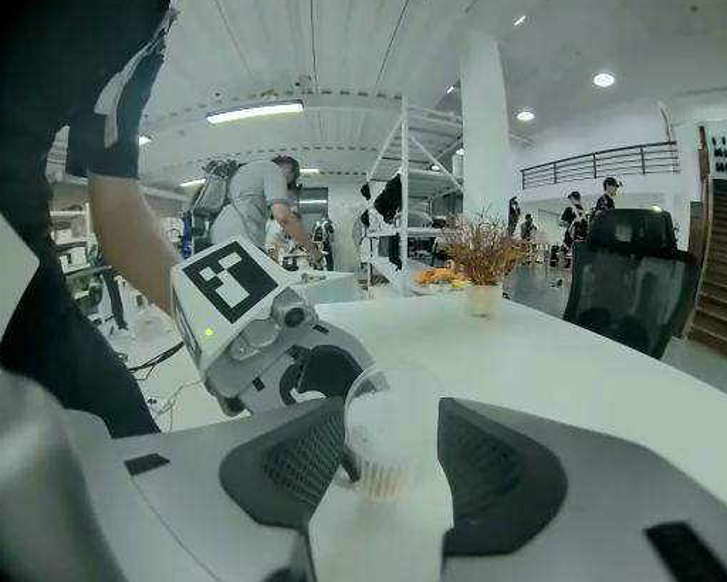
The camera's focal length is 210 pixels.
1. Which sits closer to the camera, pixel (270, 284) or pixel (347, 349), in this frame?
Pixel (270, 284)
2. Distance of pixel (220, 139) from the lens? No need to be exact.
Around 3295mm
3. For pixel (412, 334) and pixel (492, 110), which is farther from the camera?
Pixel (492, 110)
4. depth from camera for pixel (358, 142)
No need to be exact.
Around 3813mm
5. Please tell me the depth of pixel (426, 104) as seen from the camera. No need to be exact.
Around 2115mm
